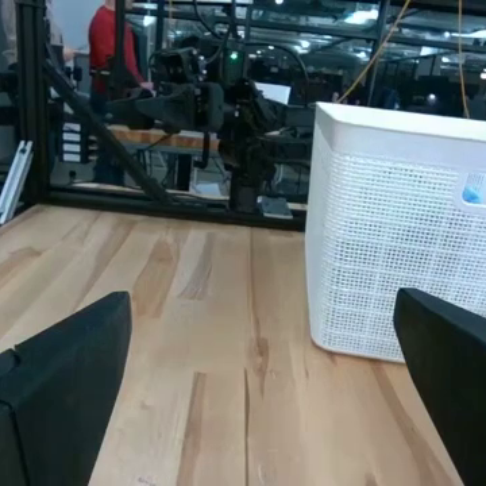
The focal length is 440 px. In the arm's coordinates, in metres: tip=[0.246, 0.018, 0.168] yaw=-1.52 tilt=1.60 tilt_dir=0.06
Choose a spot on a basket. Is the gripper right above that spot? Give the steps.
Basket: pixel (478, 243)
Spot straight below the gripper: below the picture
Gap right in the picture ~ 0.214 m
Gap up in the picture ~ 0.279 m
Picture right, in the arm's axes = (cos(yaw), sin(yaw)) = (cos(-1.52), sin(-1.52)) = (0.051, -0.999)
Picture up, in the arm's axes = (-sin(yaw), cos(yaw)) = (0.999, 0.051)
Move = gap right * picture right + gap up * picture up = 0.214 * (0.051, -0.999) + 0.279 * (0.999, 0.051) = (0.290, -0.200) m
Goal = tip + move = (0.246, 0.018) + (0.290, -0.200) = (0.536, -0.182) m
Distance to move = sqrt(0.290**2 + (-0.200)**2) = 0.352 m
Lined up (within 0.02 m)? 0.352 >= 0.02, so no
